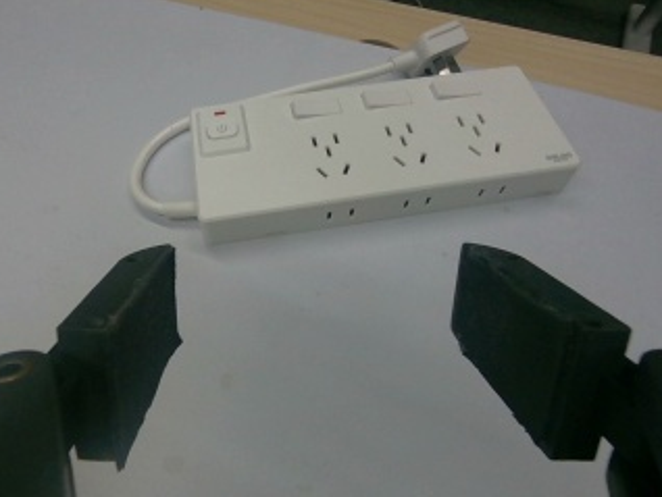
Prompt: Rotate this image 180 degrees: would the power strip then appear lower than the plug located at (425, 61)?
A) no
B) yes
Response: A

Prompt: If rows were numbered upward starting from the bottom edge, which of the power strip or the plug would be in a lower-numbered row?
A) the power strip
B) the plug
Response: A

